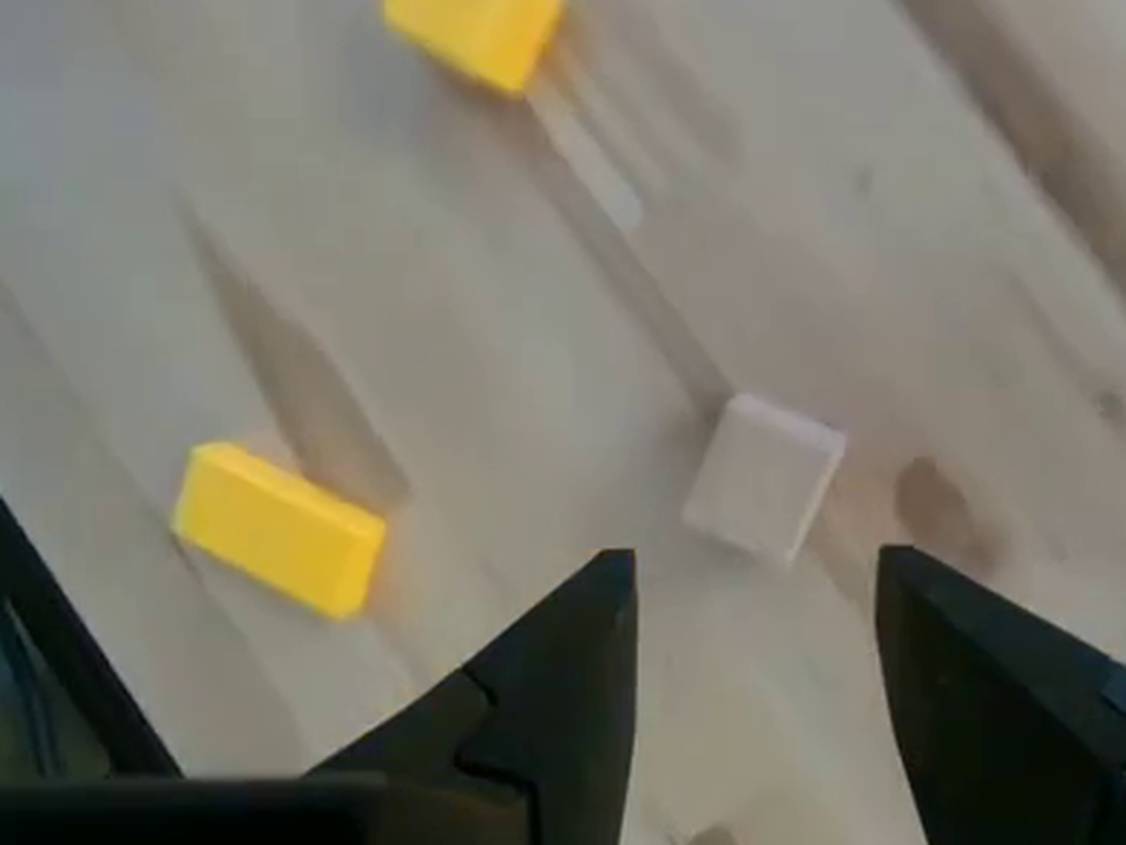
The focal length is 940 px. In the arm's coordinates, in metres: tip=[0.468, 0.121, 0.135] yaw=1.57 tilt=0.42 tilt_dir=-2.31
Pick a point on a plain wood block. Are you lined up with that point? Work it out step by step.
Plain wood block: pixel (771, 461)
Spot straight below the gripper: (885, 458)
Offset right in the image ≈ -0.028 m
Offset up in the image ≈ -0.001 m
Image right, in the arm's axes = (cos(yaw), sin(yaw)) = (cos(1.57), sin(1.57)) = (0.001, 1.000)
Image up, in the arm's axes = (-sin(yaw), cos(yaw)) = (-1.000, 0.001)
Move = offset right × image right + offset up × image up = -0.028 × (0.001, 1.000) + (-0.001) × (-1.000, 0.001) = (0.001, -0.028) m
New position = tip + move = (0.468, 0.121) + (0.001, -0.028) = (0.469, 0.093) m
Distance to move = √(0.001² + (-0.028)²) = 0.028 m
Lined up (within 0.02 m)? 0.028 ≥ 0.02, so no
